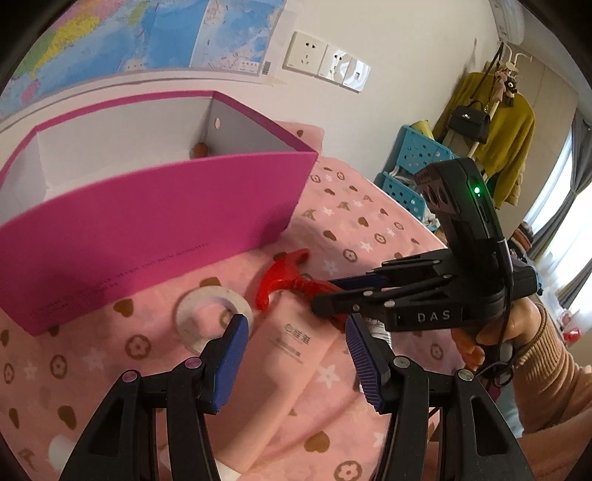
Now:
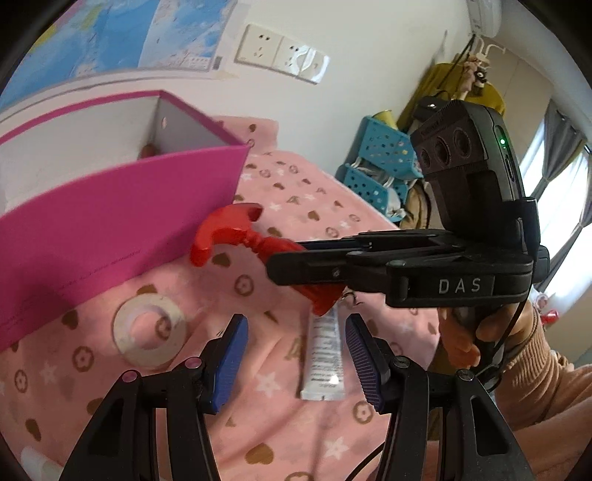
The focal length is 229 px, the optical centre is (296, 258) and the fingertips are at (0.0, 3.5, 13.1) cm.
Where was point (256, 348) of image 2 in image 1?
[318, 341]
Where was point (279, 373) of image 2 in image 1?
[338, 365]
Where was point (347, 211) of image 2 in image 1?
[392, 219]
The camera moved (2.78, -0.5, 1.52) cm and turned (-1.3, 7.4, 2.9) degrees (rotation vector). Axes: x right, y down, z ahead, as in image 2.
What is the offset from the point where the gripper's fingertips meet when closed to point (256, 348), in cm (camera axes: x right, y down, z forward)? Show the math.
In image 1: (318, 341)
Lens distortion: too large to triangulate
Depth: about 16.0 cm
Right of the camera: about -3.0 cm
Down from the camera: about 6.7 cm
Offset = (right, down, depth) - fingertips = (-3.0, 6.7, 16.0) - (0.0, 3.5, 13.1) = (-3.0, 3.2, 2.9) cm
Between the fingers? no
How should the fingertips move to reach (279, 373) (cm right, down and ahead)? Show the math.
In image 1: (338, 365)
Lens distortion: too large to triangulate
Depth: about 15.1 cm
Right of the camera: about -1.2 cm
Down from the camera: about 8.3 cm
Offset = (right, down, depth) - fingertips = (-1.2, 8.3, 15.1) - (0.0, 3.5, 13.1) = (-1.2, 4.8, 2.0) cm
Between the fingers? no
